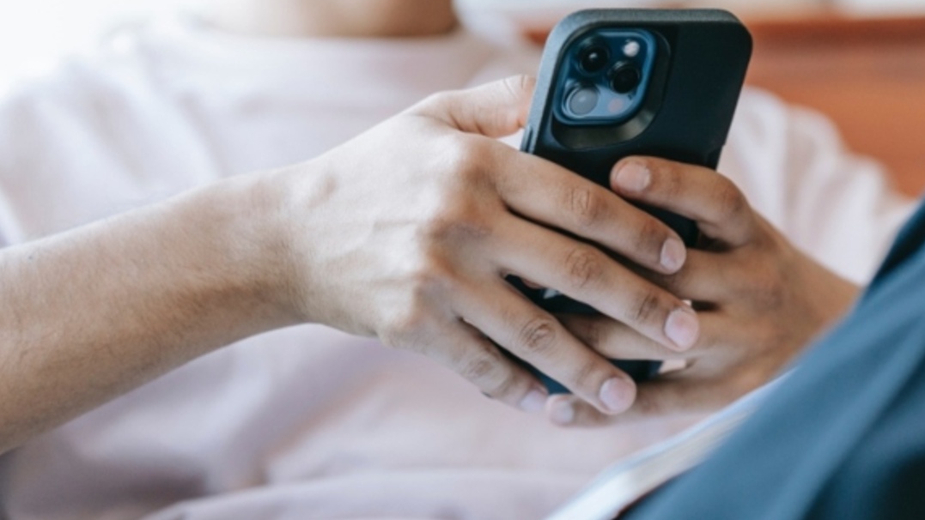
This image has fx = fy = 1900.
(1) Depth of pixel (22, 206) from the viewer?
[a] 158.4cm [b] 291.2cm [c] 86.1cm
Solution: c
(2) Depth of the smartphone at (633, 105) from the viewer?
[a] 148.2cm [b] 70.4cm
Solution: b
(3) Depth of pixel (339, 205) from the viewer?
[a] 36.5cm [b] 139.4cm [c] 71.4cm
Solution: c
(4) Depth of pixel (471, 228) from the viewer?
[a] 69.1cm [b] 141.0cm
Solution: a
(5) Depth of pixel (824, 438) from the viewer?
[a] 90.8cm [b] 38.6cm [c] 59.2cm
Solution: c
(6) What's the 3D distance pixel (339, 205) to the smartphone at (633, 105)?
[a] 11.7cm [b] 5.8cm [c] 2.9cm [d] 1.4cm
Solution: a
